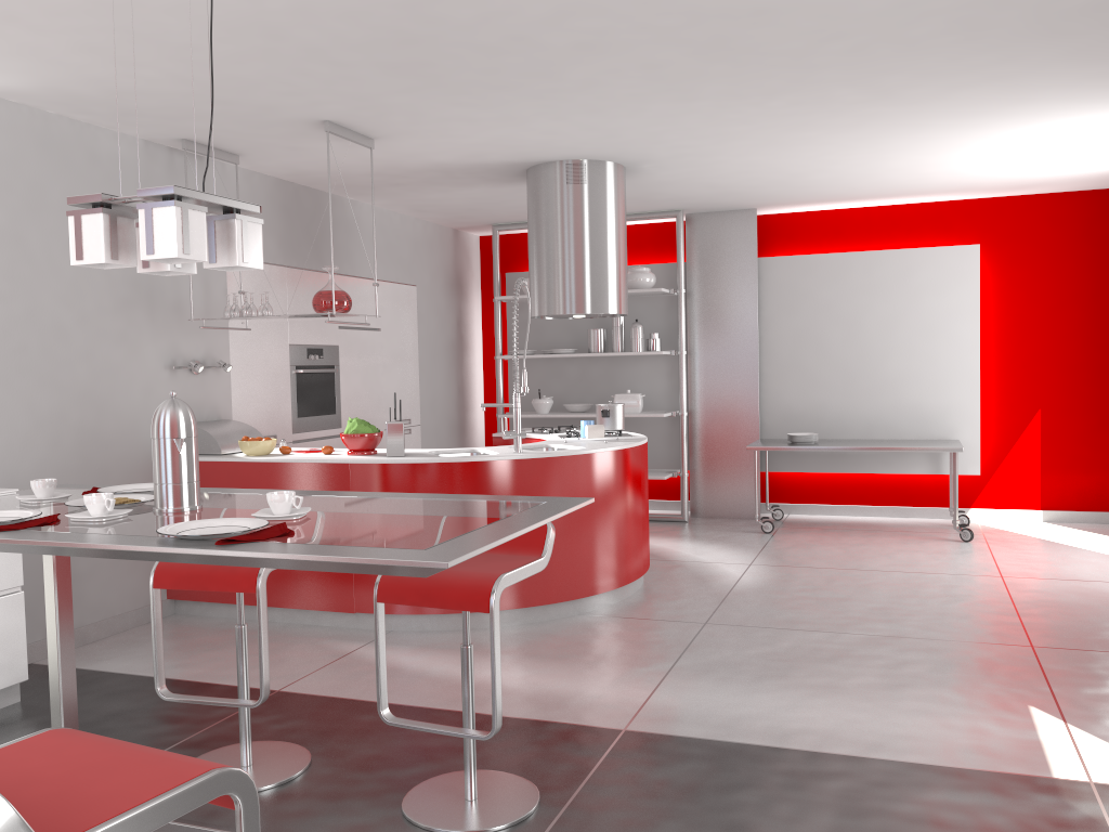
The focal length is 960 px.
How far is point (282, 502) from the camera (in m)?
2.12
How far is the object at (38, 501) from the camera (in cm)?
253.7
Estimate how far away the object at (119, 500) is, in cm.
240.5
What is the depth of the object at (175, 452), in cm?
231.8
